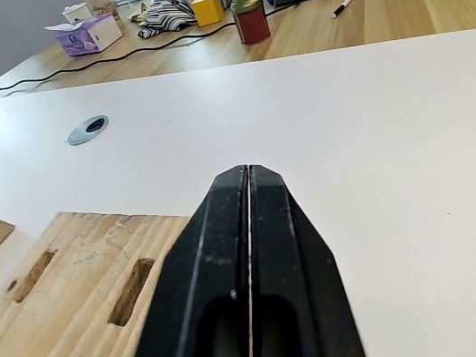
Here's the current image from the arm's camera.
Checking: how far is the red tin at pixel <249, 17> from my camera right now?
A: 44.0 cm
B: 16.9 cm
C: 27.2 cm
A: 44.0 cm
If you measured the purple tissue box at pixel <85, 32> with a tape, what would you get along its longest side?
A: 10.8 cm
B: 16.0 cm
B: 16.0 cm
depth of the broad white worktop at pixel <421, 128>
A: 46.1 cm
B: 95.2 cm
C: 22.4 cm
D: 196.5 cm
C: 22.4 cm
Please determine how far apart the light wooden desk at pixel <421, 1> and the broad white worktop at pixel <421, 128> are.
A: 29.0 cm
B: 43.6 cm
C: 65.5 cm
A: 29.0 cm
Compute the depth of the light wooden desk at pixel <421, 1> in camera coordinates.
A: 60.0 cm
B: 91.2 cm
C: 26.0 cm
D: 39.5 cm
D: 39.5 cm
